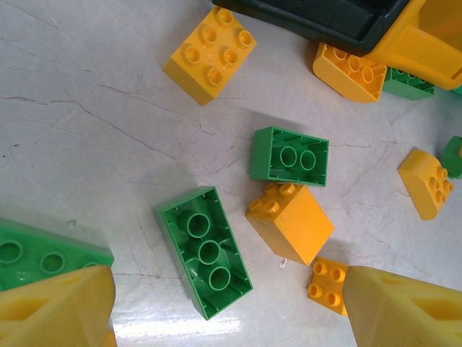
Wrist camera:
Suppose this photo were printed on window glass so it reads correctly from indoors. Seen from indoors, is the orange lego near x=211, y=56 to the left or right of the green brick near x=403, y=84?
left

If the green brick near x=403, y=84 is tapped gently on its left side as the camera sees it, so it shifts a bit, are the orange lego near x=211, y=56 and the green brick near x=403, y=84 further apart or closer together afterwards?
further apart

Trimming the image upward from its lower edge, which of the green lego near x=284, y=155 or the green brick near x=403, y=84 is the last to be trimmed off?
the green brick

